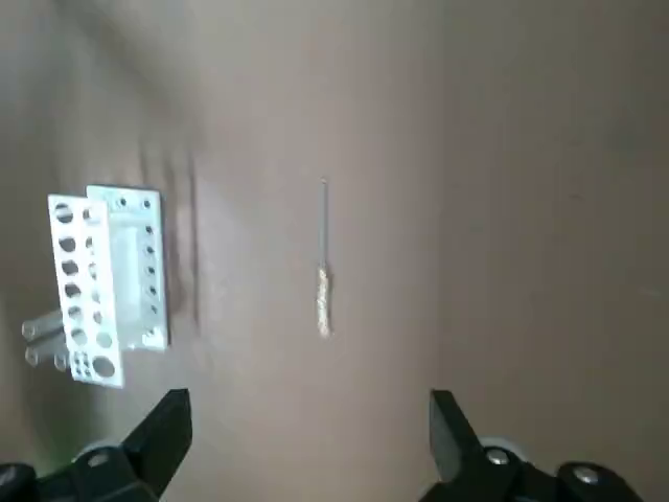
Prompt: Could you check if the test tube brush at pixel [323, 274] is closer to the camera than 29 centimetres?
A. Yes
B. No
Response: B.

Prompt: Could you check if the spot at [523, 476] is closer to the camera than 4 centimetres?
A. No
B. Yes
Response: A.

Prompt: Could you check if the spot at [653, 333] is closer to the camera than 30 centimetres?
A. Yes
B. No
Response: B.

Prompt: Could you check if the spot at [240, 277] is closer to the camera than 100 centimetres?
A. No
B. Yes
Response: B.

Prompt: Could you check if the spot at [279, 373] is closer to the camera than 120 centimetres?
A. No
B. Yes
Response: B.

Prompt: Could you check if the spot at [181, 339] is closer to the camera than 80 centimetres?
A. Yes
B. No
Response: A.

